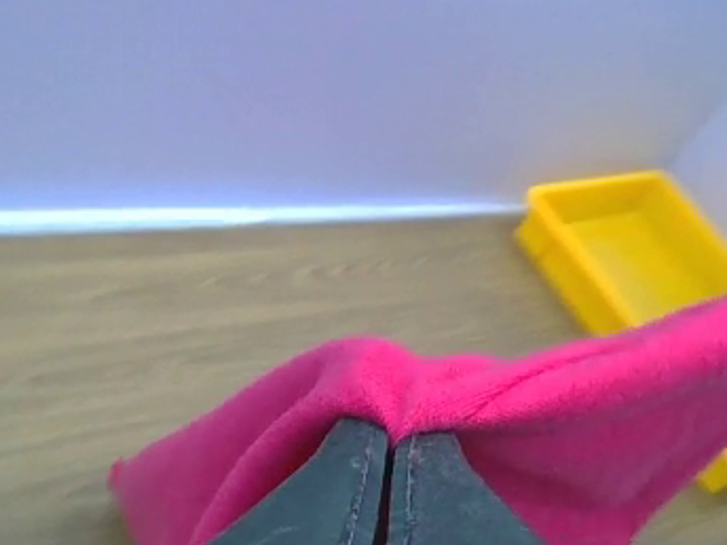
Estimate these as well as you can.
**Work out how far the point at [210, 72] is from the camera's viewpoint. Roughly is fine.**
~657 millimetres.

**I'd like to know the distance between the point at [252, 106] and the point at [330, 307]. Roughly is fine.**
~185 millimetres.

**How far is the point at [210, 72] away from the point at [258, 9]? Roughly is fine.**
~64 millimetres.

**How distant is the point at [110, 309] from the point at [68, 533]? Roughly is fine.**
~187 millimetres.

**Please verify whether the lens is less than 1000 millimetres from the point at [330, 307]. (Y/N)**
Y.

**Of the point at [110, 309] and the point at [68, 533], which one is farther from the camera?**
The point at [110, 309].

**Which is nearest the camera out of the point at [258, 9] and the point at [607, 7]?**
The point at [258, 9].

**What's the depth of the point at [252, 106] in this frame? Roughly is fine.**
~700 millimetres.

